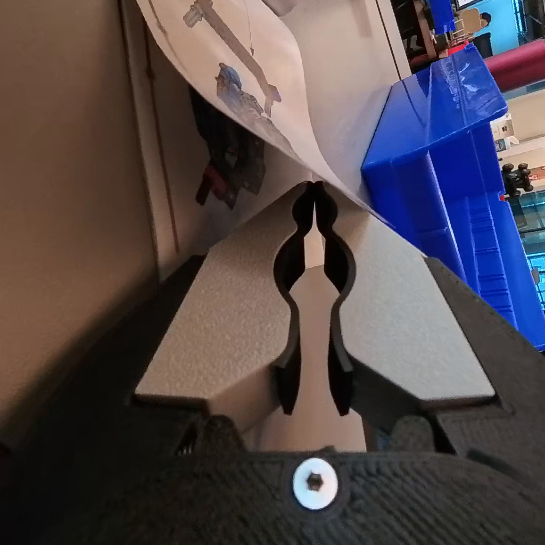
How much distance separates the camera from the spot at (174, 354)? Close to 76 millimetres.
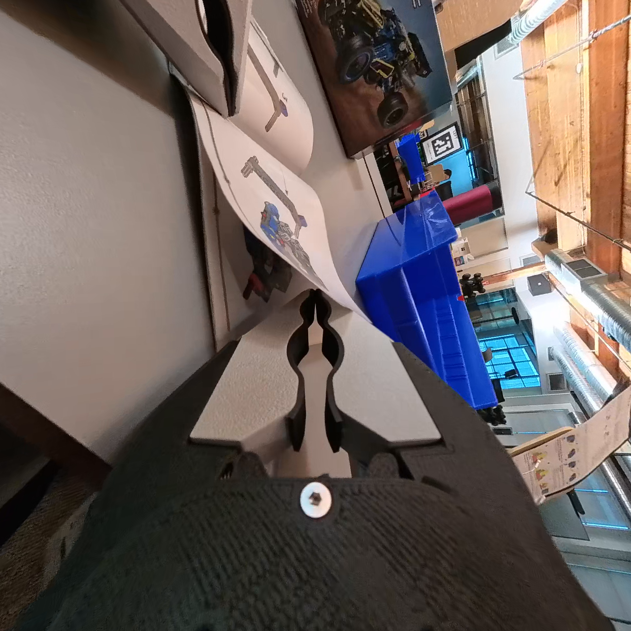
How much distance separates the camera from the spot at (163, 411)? Close to 70 millimetres.
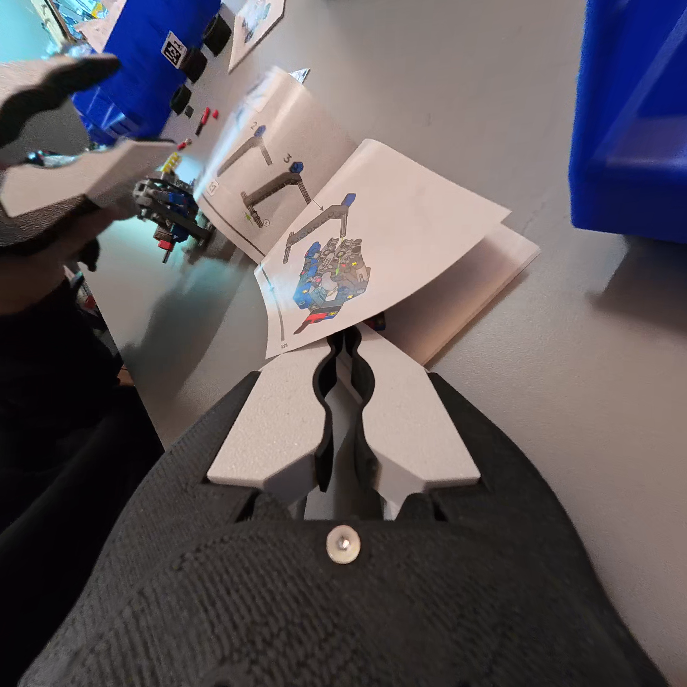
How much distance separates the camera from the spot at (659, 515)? Close to 82 millimetres.
